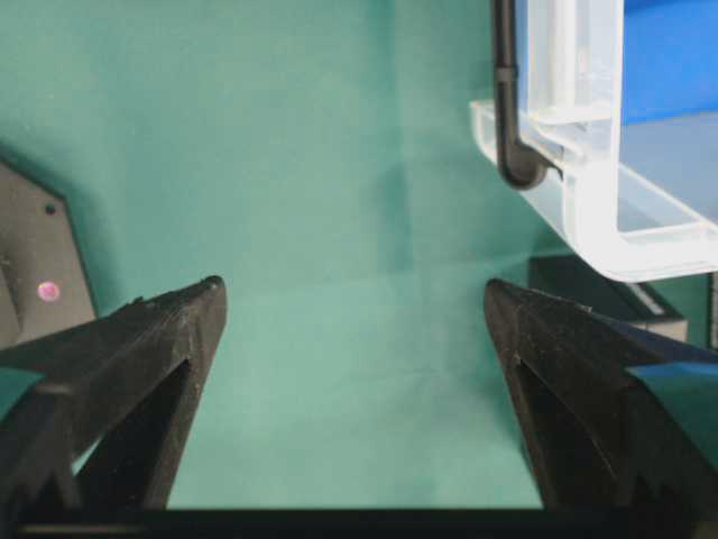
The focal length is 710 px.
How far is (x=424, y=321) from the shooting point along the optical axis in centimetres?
42.9

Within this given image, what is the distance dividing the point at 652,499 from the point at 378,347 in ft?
1.138

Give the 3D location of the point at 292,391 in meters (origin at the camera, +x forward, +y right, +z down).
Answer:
(0.439, -0.034, 0.078)

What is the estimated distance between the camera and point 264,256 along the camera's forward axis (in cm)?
40.2

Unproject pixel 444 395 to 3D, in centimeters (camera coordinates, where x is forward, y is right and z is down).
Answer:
(45.1, 6.2, 8.3)

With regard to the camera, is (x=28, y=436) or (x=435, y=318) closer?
(x=28, y=436)

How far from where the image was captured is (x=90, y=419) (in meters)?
0.102

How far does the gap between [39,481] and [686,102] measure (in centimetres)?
37.4

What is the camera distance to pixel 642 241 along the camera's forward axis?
24.5 cm

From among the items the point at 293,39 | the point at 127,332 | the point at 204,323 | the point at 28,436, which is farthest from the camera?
the point at 293,39

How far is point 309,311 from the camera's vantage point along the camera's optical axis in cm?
41.8

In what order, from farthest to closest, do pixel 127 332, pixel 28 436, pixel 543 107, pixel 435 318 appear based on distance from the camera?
pixel 435 318, pixel 543 107, pixel 127 332, pixel 28 436

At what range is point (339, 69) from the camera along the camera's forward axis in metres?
0.366

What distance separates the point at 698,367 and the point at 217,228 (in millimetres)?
319

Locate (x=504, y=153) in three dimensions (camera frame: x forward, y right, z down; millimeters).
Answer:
(294, 64, -46)

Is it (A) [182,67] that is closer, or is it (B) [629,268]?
(B) [629,268]

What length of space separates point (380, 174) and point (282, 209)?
0.188ft

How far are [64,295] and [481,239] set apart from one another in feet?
0.768

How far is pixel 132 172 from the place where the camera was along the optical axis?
14.84 inches

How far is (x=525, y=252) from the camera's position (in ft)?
1.370

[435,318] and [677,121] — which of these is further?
[435,318]

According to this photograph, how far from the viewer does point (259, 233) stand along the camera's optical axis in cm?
39.7

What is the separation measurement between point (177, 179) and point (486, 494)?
0.293 metres
